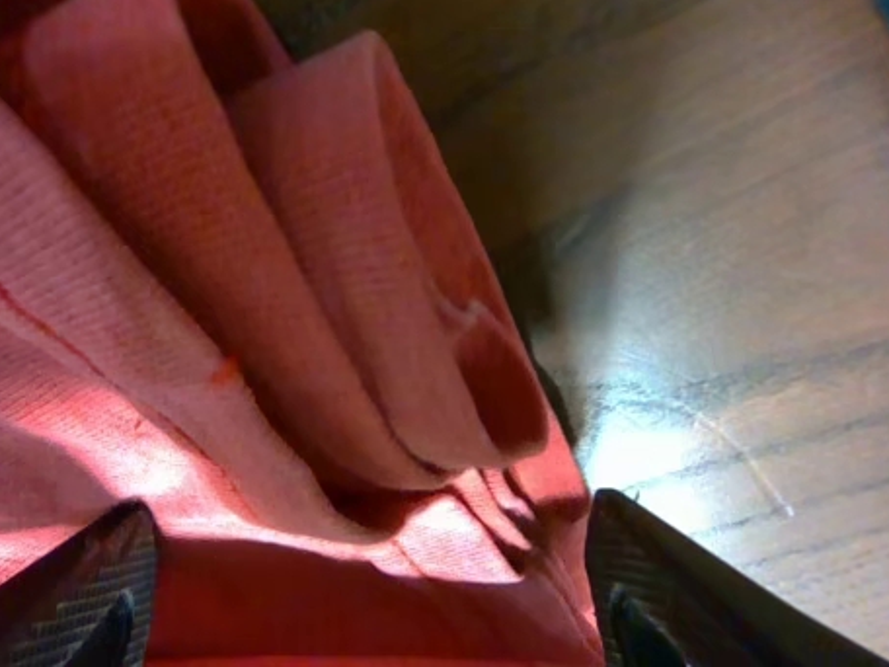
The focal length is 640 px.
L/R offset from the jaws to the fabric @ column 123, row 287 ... left: 23 mm
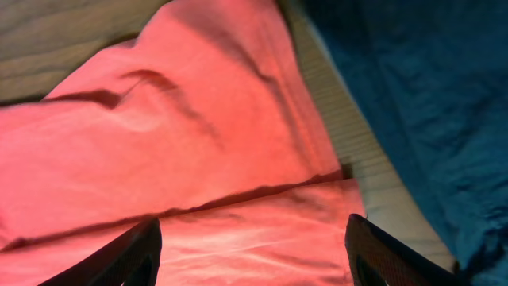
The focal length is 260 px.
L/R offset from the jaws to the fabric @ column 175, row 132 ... left: 65 mm
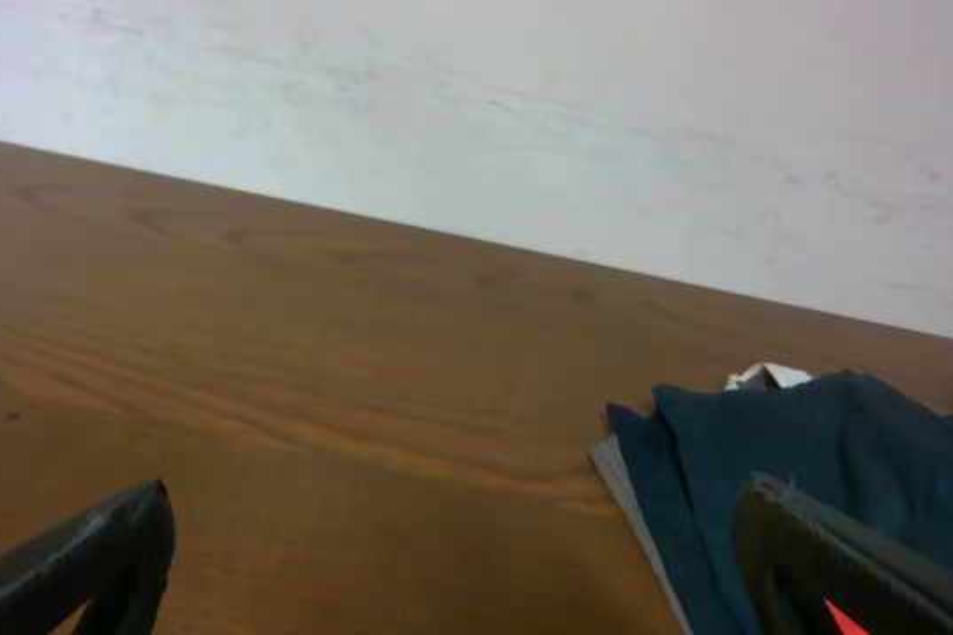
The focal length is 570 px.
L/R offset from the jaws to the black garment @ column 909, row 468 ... right: 254 mm
